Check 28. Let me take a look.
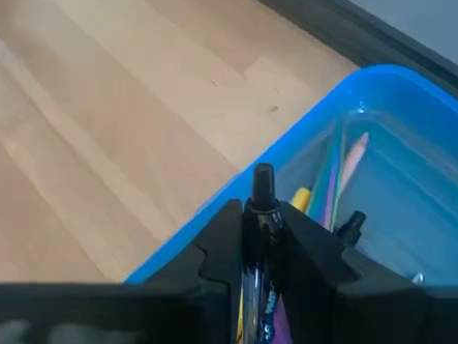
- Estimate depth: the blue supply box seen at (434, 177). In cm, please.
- From where the picture was taken, the blue supply box seen at (434, 177) is about 17.6 cm away.
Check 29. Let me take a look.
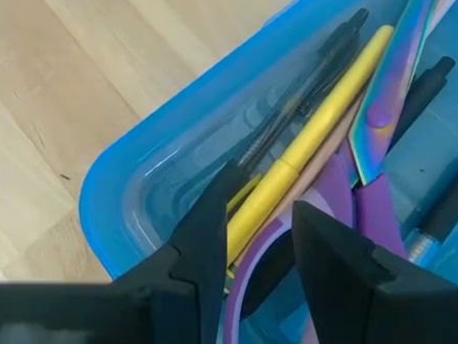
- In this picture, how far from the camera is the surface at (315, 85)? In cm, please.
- The surface at (315, 85) has a depth from the camera of 14.7 cm.
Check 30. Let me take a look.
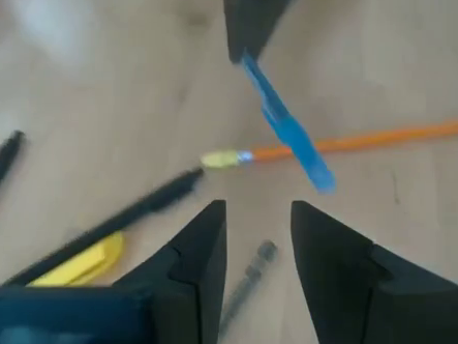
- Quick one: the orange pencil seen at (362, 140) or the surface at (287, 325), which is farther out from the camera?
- Of the surface at (287, 325) and the orange pencil seen at (362, 140), the camera is farther from the orange pencil seen at (362, 140).
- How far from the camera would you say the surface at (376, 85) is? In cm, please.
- The range from the camera to the surface at (376, 85) is 26.6 cm.
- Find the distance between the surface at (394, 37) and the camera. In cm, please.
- Measured from the camera, the surface at (394, 37) is 29.3 cm away.
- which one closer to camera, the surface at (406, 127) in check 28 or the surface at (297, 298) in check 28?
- Between the surface at (406, 127) in check 28 and the surface at (297, 298) in check 28, the one closer to the camera is the surface at (297, 298) in check 28.
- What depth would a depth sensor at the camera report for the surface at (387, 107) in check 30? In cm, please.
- From the lens, the surface at (387, 107) in check 30 is about 25.5 cm away.
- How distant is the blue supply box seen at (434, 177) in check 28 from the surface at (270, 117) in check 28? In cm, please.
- In the real scene, the surface at (270, 117) in check 28 and the blue supply box seen at (434, 177) in check 28 are separated by 9.4 cm, point to point.
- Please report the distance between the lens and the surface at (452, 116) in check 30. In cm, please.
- In camera coordinates, the surface at (452, 116) in check 30 has a depth of 25.1 cm.
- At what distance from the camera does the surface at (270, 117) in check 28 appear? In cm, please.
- The surface at (270, 117) in check 28 has a depth from the camera of 19.8 cm.
